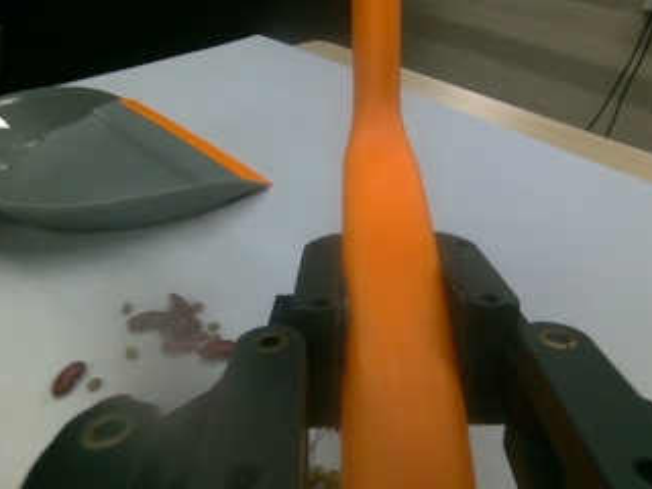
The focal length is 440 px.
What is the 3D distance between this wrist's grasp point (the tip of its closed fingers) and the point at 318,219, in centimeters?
15.8

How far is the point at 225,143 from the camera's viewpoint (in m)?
0.334

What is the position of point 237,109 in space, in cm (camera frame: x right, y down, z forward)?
(-7.5, -11.5, 37.9)

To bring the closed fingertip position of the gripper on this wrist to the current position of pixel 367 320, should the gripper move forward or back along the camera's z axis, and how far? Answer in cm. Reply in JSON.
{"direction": "back", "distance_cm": 3.1}

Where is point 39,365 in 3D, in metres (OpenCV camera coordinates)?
(-0.119, 0.050, 0.189)

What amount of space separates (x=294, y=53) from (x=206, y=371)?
39.8 cm

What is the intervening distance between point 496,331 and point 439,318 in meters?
0.011

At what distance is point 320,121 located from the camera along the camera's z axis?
1.200 feet

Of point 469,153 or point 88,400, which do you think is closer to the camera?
point 88,400

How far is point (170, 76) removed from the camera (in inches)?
16.93

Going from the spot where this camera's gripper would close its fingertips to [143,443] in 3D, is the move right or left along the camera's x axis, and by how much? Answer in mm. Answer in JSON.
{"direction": "left", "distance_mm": 36}

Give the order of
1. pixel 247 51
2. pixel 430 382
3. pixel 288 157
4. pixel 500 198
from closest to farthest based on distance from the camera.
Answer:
pixel 430 382
pixel 500 198
pixel 288 157
pixel 247 51

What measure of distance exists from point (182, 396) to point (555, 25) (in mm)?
1393

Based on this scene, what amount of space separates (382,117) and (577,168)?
281mm

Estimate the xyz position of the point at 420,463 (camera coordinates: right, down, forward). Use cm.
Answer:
(1.4, 3.2, 6.4)

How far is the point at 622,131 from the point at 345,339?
57.20 inches

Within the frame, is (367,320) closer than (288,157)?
Yes

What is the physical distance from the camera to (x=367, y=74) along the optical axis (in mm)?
104

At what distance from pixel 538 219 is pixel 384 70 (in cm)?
21.0

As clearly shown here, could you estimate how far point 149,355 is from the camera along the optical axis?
193 millimetres

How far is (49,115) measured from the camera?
1.084 ft

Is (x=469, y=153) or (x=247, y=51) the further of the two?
(x=247, y=51)

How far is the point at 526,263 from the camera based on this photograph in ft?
0.790

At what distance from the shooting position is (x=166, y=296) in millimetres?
218

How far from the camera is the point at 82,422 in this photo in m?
0.059

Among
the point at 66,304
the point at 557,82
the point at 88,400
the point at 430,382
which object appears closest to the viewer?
the point at 430,382

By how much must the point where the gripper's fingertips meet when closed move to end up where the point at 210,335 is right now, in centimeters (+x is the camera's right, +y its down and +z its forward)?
(-6.5, 3.4, 8.9)
